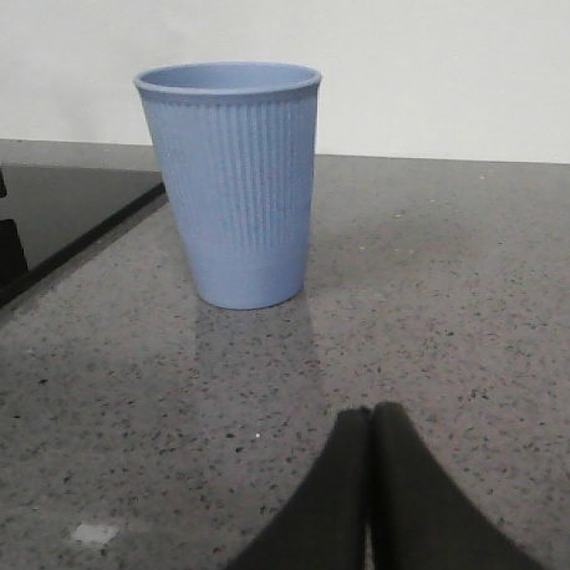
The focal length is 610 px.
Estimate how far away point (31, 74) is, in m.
0.570
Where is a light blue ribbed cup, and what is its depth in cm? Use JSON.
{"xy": [232, 125], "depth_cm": 24.8}
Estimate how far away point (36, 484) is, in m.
0.199
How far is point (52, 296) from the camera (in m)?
0.315
